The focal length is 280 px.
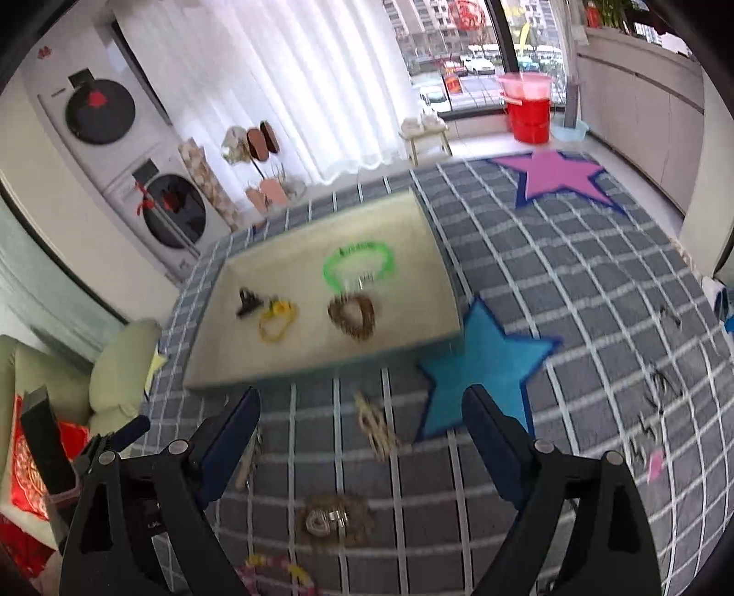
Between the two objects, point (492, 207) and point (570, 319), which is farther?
point (492, 207)

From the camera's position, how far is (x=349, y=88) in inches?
50.26

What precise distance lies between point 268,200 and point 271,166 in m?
0.260

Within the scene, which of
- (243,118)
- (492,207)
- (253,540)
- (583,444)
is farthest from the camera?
(243,118)

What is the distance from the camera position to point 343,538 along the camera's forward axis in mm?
154

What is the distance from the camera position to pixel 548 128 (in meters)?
1.185

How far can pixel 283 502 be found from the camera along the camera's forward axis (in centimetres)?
18.4

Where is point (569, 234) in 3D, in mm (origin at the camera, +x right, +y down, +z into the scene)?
(222, -83, 230)

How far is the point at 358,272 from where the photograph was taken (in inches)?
11.74

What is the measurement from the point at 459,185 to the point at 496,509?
36.7cm

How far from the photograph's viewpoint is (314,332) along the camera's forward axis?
0.272 metres

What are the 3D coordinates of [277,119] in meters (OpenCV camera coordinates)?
(-0.521, -1.225, 1.430)

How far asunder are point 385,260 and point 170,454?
0.265m

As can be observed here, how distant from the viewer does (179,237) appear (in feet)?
3.612

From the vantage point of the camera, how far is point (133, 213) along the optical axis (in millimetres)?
1028

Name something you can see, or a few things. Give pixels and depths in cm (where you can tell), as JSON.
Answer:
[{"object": "shallow cream tray", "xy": [413, 239], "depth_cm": 30.4}, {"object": "brown beaded bracelet", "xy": [353, 316]}, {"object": "yellow bracelet", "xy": [276, 323]}, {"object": "green bracelet", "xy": [360, 265]}]

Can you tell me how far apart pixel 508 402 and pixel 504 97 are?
72.74 inches

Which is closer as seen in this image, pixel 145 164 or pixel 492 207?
pixel 492 207
